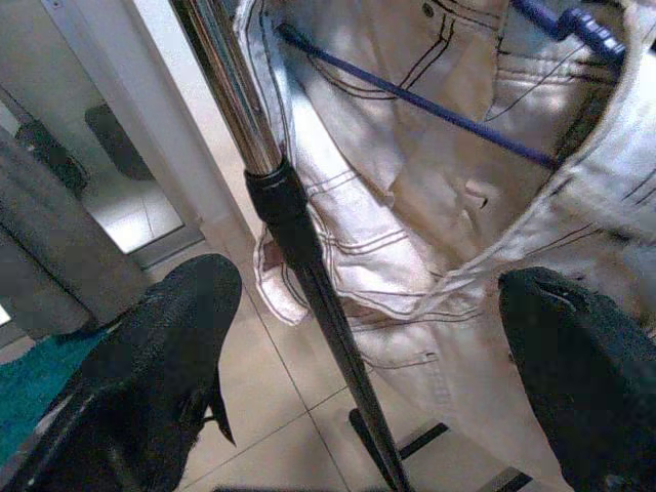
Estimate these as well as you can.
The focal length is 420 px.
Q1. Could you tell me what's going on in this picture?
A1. A pale garment with dark stitching is on a hanger beside a metal and black post, above a tiled floor. Two dark gripper fingers reach in from the lower left and right. A grey curtain, a glass panel and part of a fluffy rug can be seen on the left.

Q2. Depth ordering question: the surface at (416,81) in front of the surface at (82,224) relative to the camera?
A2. Yes

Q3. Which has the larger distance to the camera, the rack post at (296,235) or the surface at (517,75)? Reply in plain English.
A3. Of the rack post at (296,235) and the surface at (517,75), the one with the larger depth is the rack post at (296,235).

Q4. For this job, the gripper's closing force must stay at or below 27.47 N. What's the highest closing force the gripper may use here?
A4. The gripper may use at most 27.47 N.

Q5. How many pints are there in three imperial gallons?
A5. 24 pints

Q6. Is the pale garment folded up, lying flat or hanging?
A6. Hanging

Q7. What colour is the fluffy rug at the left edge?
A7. Teal

